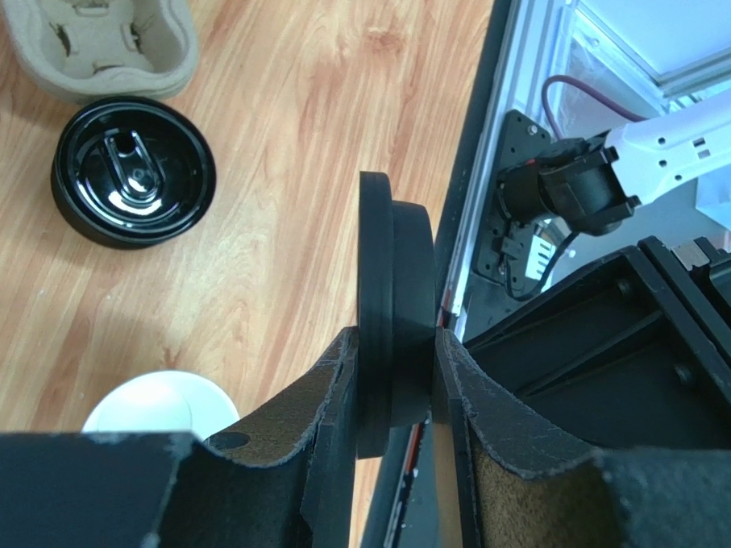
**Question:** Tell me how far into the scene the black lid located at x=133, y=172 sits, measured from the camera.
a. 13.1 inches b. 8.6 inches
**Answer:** a. 13.1 inches

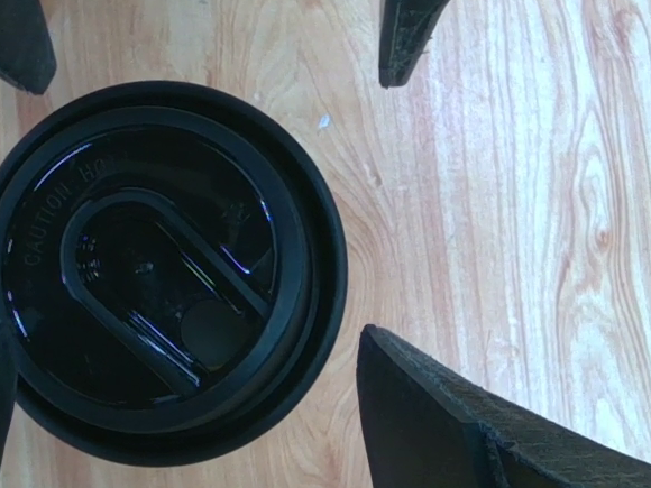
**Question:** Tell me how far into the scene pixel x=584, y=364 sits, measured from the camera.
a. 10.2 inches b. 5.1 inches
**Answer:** a. 10.2 inches

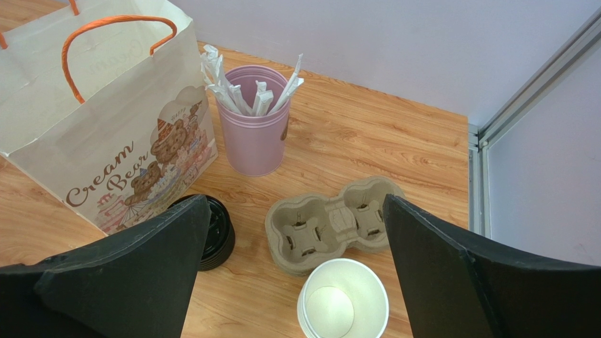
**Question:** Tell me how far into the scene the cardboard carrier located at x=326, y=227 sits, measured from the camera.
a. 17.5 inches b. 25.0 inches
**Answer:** a. 17.5 inches

